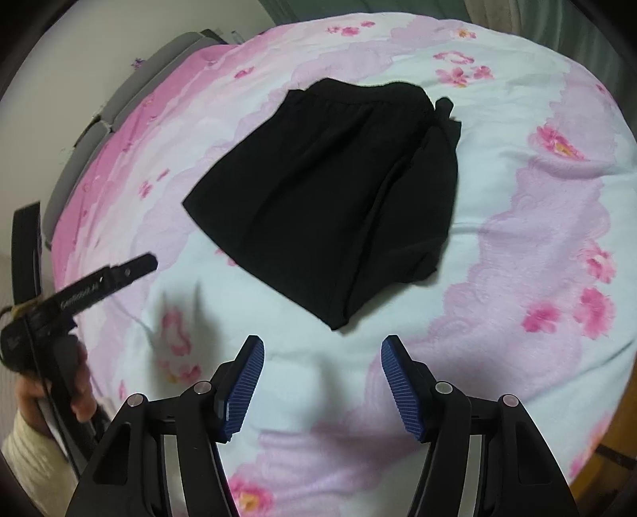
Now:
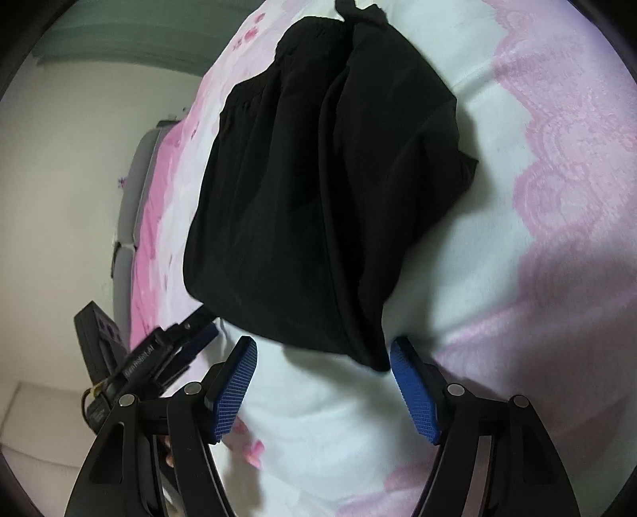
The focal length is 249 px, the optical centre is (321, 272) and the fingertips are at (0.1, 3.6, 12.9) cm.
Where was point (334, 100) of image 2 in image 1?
[394, 178]
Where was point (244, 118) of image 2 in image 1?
[321, 115]
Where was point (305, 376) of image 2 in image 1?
[274, 314]
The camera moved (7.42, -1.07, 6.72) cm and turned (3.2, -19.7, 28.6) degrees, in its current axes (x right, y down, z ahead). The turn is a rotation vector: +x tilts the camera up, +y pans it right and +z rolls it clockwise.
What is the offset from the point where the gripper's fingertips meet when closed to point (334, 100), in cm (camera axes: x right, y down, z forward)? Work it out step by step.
Same point in image 1: (394, 178)
Lens distortion: large, but it mostly cancels out here
Corrected for the turn = (394, 178) rotated by (-3.2, 19.7, -28.6) degrees = (433, 133)
Parallax in x = 433 − 334 = 99 px
Pixels from centre = 433 − 321 = 112 px
Depth = (focal length × move right − pixels from centre × move ahead) / parallax = (249 × 7.42 − 112 × 6.72) / 99 = (1847.58 − 752.64) / 99 = 1094.94 / 99 = 11.1 cm
Right of the camera ≈ 0.7 cm
Down from the camera ≈ -9.4 cm
Offset = (right, down, depth) − fingertips = (0.7, -9.4, 11.1) − (0.1, 3.6, 12.9) = (0.6, -13.0, -1.8) cm
Would closing now pinch that exact spot? no
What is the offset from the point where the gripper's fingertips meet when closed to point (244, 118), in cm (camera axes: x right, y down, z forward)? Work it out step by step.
Same point in image 1: (321, 115)
Lens distortion: large, but it mostly cancels out here
Corrected for the turn = (321, 115) rotated by (-3.2, 19.7, -28.6) degrees = (332, 130)
Parallax in x = 332 − 244 = 88 px
Pixels from centre = 332 − 321 = 11 px
Depth = (focal length × move right − pixels from centre × move ahead) / parallax = (249 × 7.42 − 11 × 6.72) / 88 = (1847.58 − 73.92) / 88 = 1773.66 / 88 = 20.2 cm
Right of the camera ≈ -7.7 cm
Down from the camera ≈ -15.3 cm
Offset = (right, down, depth) − fingertips = (-7.7, -15.3, 20.2) − (0.1, 3.6, 12.9) = (-7.8, -18.9, 7.3) cm
Would closing now pinch that exact spot? no
